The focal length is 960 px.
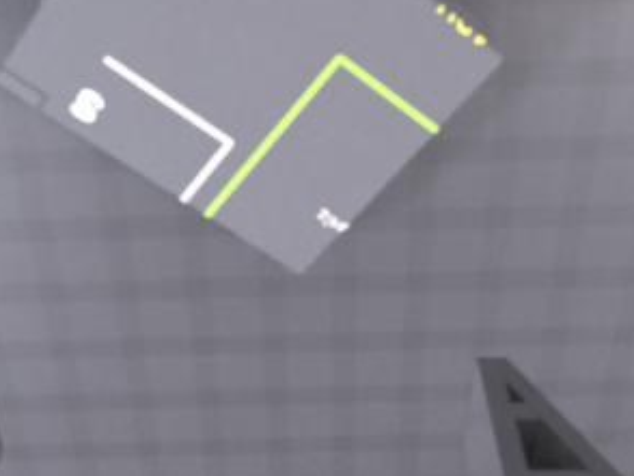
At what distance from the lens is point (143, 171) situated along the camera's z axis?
298 mm

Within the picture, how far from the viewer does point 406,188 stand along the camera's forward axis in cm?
33.2

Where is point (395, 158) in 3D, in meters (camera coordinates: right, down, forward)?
(0.024, -0.025, 0.298)

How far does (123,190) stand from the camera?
32.9 centimetres

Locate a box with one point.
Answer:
(246,39)

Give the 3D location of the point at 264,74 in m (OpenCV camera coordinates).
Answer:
(-0.016, -0.048, 0.282)

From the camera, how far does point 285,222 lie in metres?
0.310

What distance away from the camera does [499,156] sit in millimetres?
326

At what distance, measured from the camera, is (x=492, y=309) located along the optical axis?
0.361m

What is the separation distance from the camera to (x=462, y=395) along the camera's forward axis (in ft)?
1.258

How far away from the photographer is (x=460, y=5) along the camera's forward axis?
0.970 feet
